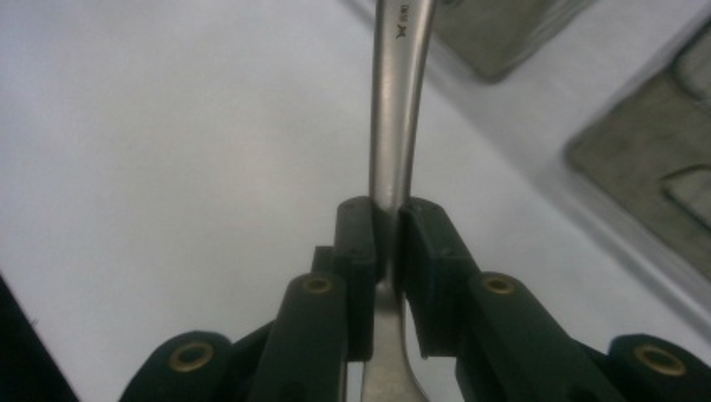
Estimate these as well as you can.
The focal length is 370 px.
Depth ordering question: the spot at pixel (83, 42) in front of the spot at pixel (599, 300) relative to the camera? No
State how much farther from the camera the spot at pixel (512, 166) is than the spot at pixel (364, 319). 11.7 centimeters
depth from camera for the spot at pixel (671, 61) 11.6 centimeters
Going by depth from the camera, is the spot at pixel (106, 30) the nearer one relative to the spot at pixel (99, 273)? No
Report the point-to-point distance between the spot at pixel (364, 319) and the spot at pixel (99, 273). 18.7 centimeters
